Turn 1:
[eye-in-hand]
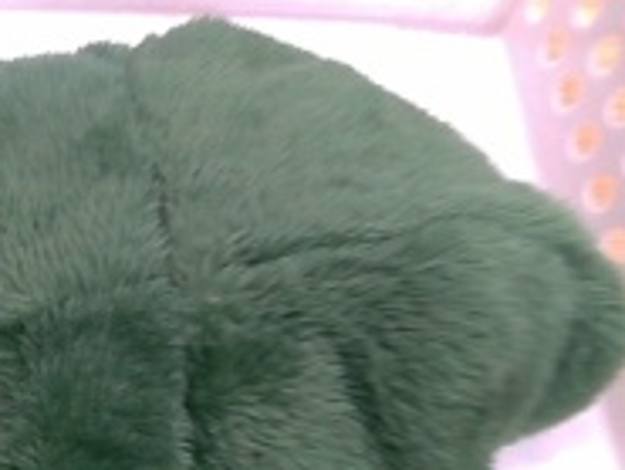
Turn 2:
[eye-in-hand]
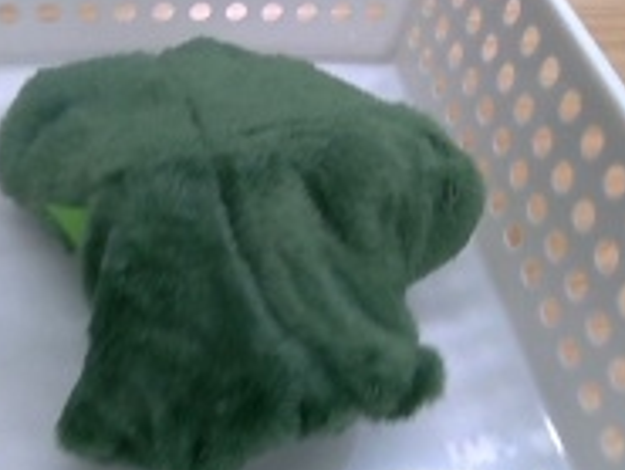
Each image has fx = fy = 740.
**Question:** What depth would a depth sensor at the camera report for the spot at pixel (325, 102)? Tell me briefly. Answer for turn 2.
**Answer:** Looks like 213 mm.

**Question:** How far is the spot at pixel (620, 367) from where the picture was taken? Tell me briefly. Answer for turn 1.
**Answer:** Estimated at 146 mm.

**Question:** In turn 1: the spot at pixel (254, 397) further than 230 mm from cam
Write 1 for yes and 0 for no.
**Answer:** 0

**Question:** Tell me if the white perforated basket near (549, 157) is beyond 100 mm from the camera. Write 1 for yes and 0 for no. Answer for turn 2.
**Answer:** 1

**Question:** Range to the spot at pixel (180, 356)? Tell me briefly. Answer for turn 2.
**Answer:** About 168 mm.

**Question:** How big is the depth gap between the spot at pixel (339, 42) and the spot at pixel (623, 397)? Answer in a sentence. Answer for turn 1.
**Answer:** That's about 38 mm.

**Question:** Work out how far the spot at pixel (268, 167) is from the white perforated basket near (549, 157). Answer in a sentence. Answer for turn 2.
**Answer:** I get 102 mm.

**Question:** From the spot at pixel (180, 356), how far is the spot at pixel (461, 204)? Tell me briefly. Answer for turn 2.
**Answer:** About 103 mm apart.

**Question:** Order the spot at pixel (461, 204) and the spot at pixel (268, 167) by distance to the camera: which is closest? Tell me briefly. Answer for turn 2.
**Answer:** The spot at pixel (268, 167).

